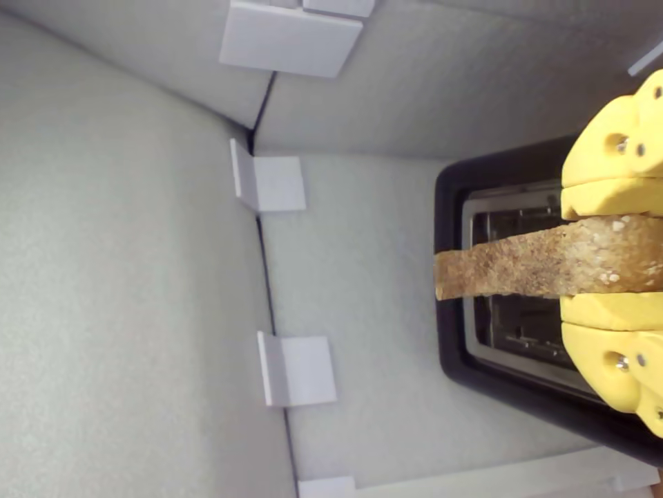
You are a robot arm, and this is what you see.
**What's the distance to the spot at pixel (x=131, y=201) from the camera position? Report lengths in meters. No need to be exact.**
0.47 m from the camera.

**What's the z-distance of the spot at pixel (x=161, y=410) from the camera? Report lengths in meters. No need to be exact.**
The depth is 0.41 m.

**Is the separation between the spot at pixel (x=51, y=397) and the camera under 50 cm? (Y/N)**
Y

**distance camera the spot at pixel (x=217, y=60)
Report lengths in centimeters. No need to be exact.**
55 cm or so.

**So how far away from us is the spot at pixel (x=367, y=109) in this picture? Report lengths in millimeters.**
I'd estimate 663 mm.

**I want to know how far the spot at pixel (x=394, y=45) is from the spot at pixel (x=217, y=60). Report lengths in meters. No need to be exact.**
Roughly 0.19 m.

